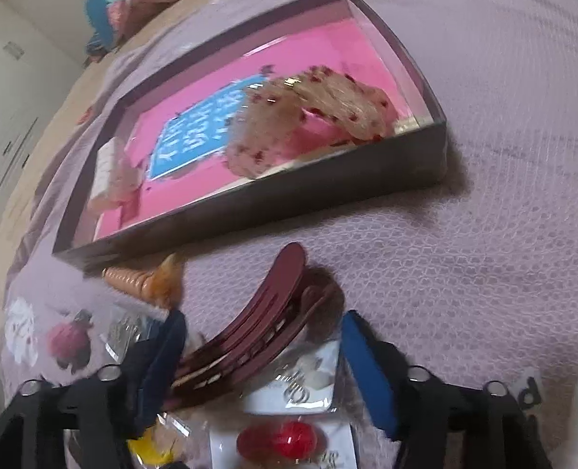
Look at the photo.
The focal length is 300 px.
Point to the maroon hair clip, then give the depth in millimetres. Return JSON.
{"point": [261, 334], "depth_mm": 113}
